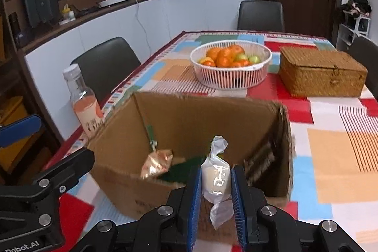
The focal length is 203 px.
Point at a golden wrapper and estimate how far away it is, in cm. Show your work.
Pixel: (156, 163)
Endpoints: (154, 150), (158, 176)
Size in pixels = sqrt((158 - 154)^2 + (176 - 150)^2) = 26 px
Real size ≈ 4.1 cm
Depth = focal length * real size / size in pixels = 203 * 4.1 / 26 = 32.0 cm
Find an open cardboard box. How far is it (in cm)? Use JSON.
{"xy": [199, 117], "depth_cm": 30.1}
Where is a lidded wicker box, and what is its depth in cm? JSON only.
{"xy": [321, 72], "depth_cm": 47.8}
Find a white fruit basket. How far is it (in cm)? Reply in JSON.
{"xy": [230, 82], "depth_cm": 55.2}
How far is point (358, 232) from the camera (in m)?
0.226
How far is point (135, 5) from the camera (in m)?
1.352
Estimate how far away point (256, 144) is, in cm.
30.7
